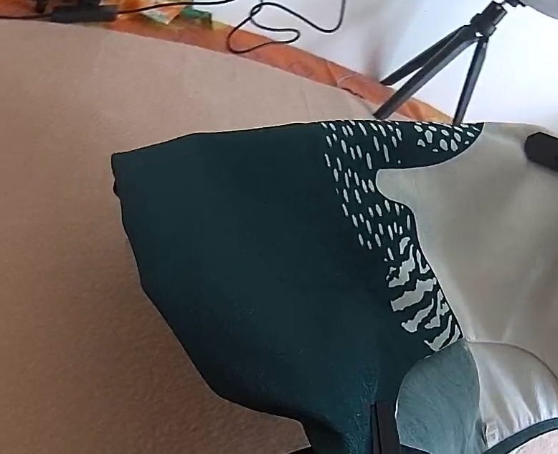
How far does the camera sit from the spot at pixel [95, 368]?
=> approximately 17.3 centimeters
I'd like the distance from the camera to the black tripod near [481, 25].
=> approximately 46.0 centimeters
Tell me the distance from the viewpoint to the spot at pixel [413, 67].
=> approximately 50.6 centimeters
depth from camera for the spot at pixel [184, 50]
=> approximately 40.7 centimeters
